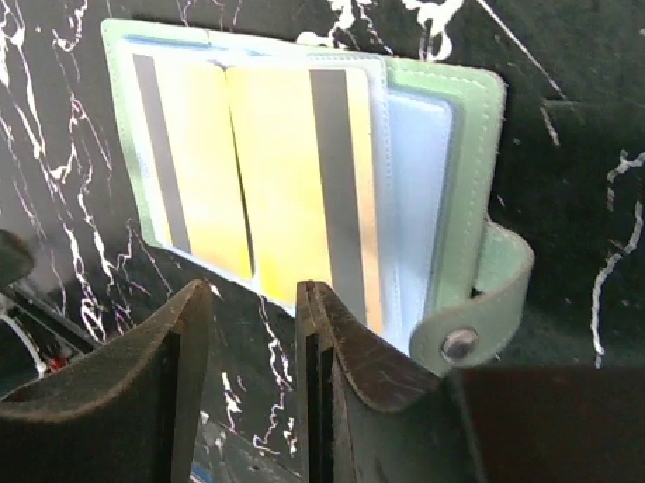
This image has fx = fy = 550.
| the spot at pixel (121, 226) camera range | 11.1 in |
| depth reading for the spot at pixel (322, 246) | 7.5 in |
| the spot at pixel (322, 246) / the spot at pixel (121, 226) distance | 5.5 in |
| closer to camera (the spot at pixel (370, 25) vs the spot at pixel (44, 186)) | The spot at pixel (370, 25) |
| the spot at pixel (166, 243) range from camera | 10.2 in |
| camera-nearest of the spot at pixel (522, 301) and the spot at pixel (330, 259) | The spot at pixel (522, 301) |
